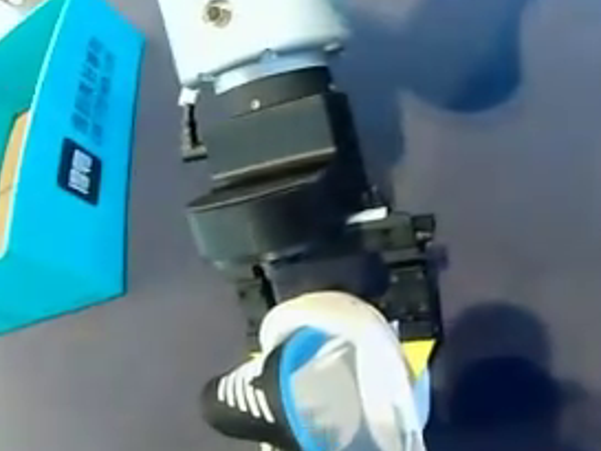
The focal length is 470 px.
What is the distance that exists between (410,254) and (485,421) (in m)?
0.13

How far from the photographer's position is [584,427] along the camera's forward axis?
0.790ft

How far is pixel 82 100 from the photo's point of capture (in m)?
0.43

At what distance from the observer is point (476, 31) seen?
0.38 meters

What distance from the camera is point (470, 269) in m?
0.31

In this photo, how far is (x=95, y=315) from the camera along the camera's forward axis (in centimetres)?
43.2

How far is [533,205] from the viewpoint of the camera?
0.31 metres

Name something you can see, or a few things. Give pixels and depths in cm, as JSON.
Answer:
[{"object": "shoe", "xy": [348, 381], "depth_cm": 23.0}]

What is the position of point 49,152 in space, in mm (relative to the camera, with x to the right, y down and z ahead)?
(-224, -71, 373)

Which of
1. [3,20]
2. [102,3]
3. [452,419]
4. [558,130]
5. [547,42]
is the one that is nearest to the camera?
[452,419]

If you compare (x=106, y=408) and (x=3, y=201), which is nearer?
(x=106, y=408)

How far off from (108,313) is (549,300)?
0.39m

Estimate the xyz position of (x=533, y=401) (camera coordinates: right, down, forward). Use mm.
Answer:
(153, 112, 261)

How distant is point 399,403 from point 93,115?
40.6 centimetres

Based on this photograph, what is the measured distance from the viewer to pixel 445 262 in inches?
12.60

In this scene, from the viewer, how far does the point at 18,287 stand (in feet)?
1.21

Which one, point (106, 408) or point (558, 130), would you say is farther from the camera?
point (106, 408)

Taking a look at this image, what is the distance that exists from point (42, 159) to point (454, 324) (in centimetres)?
36.1
